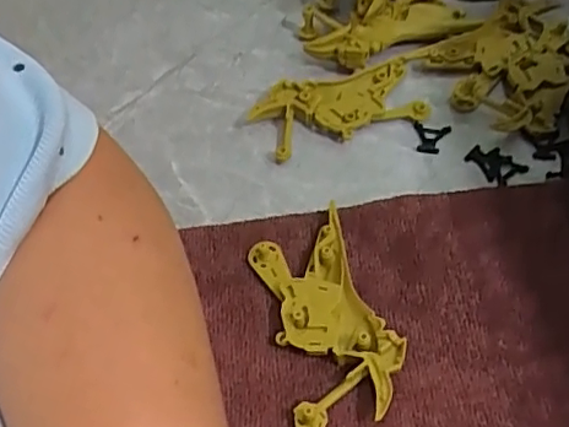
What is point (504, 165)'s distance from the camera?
1.193 feet

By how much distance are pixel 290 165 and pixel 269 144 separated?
2.0cm

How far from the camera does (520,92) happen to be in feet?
1.25

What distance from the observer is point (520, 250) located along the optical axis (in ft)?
1.06

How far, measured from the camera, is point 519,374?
0.955 ft

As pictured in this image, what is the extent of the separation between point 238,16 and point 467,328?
0.29 meters

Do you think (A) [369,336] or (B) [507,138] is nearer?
(A) [369,336]

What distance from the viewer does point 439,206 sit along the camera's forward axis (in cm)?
34.2

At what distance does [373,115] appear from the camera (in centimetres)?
39.0

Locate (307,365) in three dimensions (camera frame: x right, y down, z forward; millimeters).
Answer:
(10, 68, 304)

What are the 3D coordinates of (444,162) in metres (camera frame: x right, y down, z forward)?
(0.088, -0.028, 0.372)

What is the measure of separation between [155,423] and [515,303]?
0.561 ft

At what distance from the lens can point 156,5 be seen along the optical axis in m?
0.50

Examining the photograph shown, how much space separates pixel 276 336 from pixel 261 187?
0.323 ft

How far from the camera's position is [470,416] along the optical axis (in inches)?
11.12

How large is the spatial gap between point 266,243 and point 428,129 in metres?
0.12

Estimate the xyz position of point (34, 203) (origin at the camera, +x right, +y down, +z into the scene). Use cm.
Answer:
(-9.4, -0.4, 25.9)

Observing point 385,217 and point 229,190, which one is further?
point 229,190

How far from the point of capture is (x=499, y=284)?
0.31 meters

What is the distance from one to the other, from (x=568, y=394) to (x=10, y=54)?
10.47 inches

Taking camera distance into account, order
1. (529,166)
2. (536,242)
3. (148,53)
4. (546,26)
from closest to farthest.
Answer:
(536,242), (529,166), (546,26), (148,53)

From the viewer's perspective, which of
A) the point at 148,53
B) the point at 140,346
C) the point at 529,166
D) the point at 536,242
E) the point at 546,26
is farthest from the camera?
the point at 148,53

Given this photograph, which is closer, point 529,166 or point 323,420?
point 323,420
